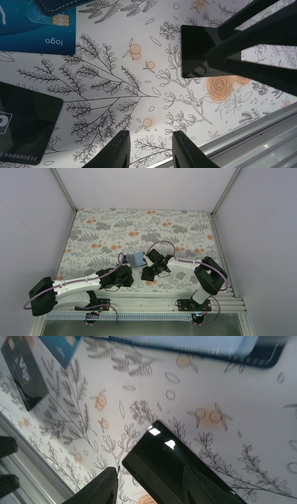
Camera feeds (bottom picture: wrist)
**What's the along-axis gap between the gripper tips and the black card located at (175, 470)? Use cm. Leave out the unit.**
1.2

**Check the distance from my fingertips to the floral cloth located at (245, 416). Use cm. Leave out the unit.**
6.5

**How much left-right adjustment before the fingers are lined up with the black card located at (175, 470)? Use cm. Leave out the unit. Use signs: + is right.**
+1.6

